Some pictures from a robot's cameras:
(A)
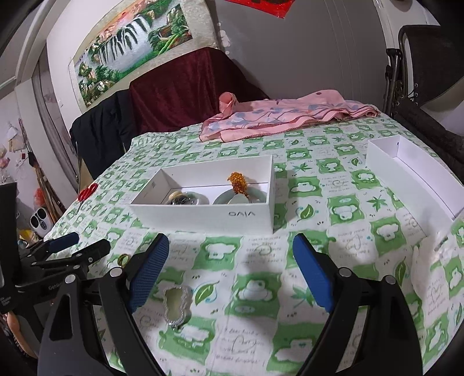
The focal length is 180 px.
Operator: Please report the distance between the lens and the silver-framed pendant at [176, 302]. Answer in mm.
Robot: 140
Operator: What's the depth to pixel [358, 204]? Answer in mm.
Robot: 173
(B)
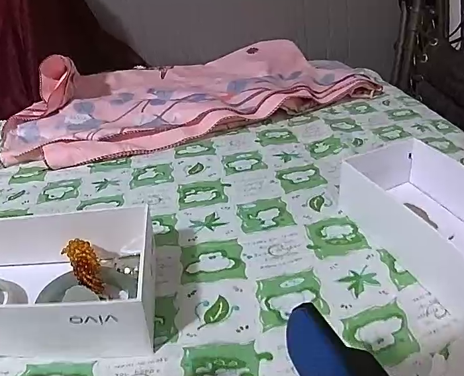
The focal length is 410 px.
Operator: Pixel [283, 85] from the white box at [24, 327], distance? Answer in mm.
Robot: 472
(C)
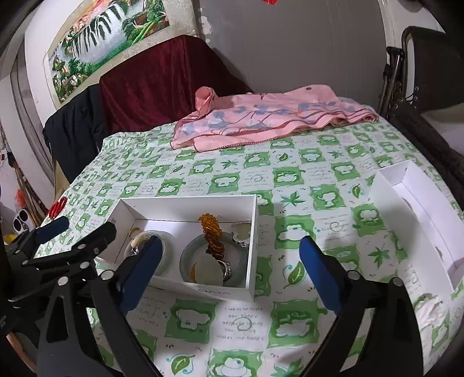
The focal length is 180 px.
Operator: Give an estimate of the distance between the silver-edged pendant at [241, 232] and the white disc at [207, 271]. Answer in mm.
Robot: 58
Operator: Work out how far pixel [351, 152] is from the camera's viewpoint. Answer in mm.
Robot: 264
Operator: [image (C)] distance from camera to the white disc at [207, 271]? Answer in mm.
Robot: 148
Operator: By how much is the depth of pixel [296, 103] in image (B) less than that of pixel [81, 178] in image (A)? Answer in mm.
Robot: 315
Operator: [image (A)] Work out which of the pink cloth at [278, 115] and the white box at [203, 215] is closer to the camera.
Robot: white box
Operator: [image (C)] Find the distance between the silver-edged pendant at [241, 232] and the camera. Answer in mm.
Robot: 187
